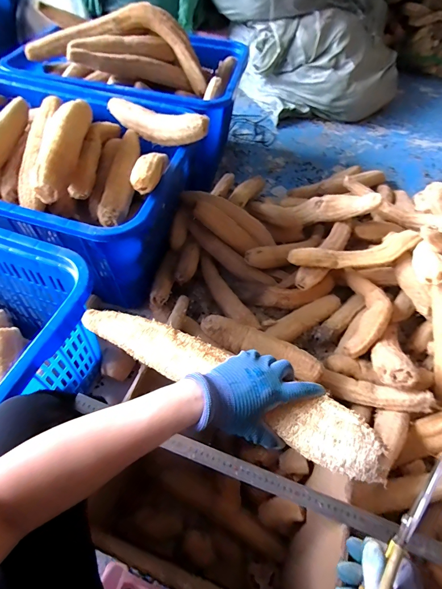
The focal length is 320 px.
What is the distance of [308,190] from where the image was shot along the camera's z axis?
4.366ft

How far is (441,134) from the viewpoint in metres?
1.85

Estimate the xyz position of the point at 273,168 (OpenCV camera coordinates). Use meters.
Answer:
(0.255, -0.613, 1.551)

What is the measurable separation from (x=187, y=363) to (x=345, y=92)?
188.9cm

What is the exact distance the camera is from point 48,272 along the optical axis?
0.69m

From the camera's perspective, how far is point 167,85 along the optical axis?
119.8 cm

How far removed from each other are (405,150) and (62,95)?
168.0 cm

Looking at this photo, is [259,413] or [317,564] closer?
[259,413]

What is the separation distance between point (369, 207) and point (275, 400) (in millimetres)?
842

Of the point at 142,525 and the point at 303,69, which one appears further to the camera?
the point at 303,69

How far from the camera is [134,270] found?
2.874 feet

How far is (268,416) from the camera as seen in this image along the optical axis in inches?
14.99

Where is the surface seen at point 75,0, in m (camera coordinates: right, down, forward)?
(-0.763, -1.548, 1.681)

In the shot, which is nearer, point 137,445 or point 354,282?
point 137,445

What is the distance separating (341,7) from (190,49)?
1020 mm

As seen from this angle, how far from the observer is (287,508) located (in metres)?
0.63

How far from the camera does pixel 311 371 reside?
2.653 feet

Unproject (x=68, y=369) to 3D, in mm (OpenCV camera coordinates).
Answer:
(-340, 168, 712)

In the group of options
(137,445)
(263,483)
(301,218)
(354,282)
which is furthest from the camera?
(301,218)

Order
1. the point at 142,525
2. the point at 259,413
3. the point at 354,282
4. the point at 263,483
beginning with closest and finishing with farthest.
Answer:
the point at 259,413, the point at 263,483, the point at 142,525, the point at 354,282

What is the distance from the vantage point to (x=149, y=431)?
327 millimetres

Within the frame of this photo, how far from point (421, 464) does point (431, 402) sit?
0.500 feet

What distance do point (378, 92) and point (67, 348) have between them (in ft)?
6.79
